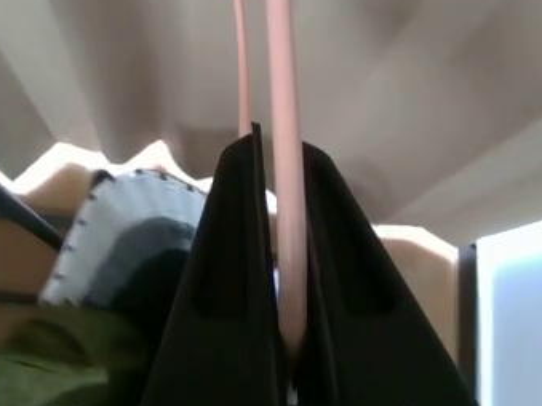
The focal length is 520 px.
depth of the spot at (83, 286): 67.3 cm
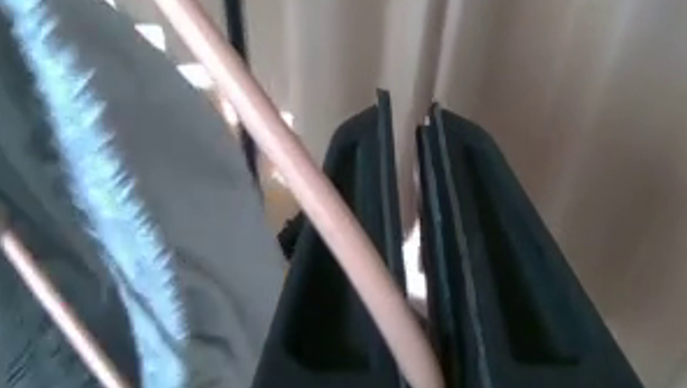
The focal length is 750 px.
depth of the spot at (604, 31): 71.5 cm
